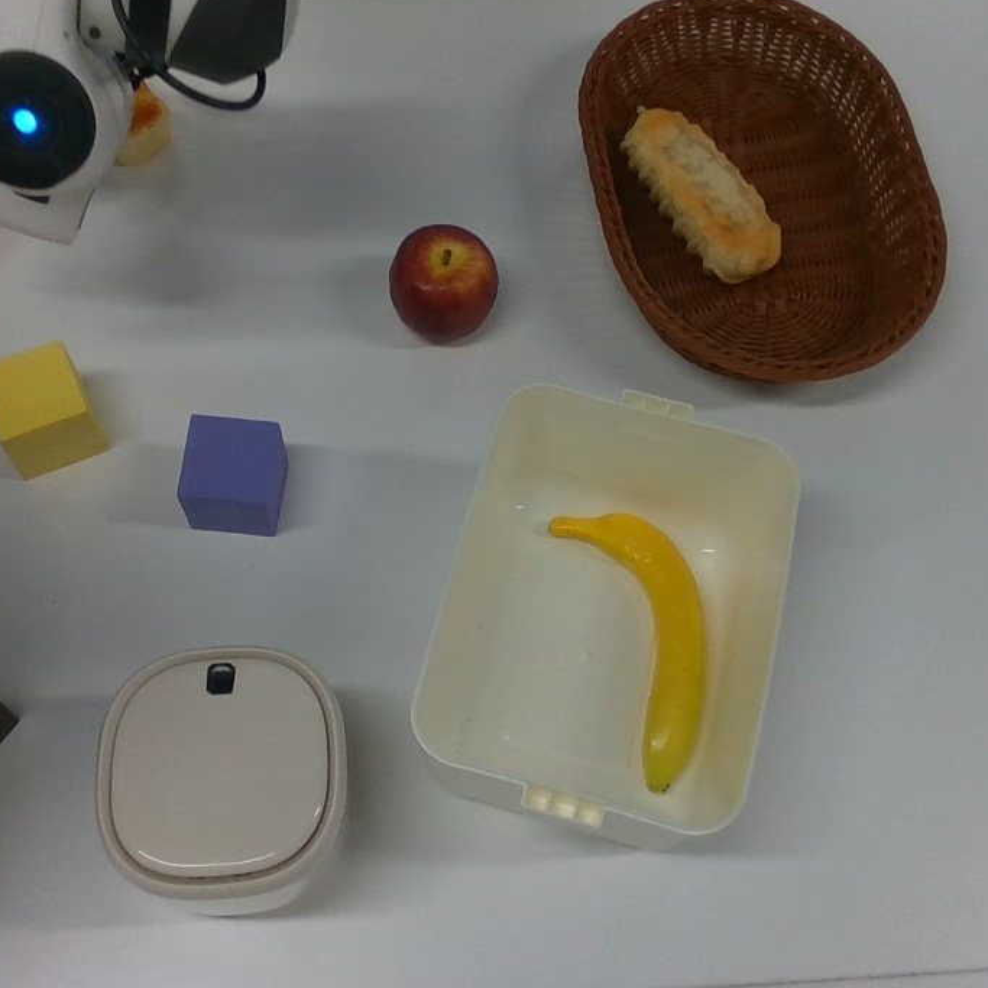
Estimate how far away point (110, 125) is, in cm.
68.2
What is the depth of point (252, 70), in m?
0.726
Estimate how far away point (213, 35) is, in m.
0.692
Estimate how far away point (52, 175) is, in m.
0.672
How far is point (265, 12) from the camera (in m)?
0.691
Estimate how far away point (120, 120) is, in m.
0.706
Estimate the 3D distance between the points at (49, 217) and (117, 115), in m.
0.142
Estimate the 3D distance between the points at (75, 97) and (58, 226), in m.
0.179
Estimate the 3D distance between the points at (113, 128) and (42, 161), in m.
0.044
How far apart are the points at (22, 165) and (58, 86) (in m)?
0.046
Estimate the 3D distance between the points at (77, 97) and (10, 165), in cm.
5.1
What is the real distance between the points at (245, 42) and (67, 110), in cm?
10.4
